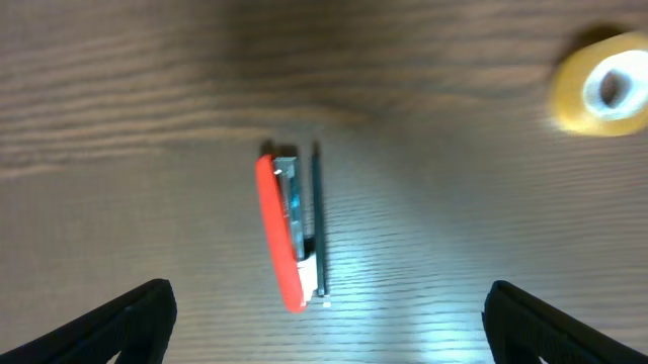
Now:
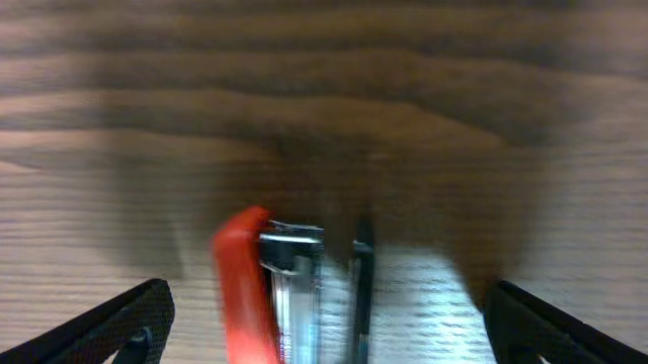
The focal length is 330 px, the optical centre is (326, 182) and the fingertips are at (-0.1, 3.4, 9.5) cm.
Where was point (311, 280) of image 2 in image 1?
[294, 175]
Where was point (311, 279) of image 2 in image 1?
[294, 174]
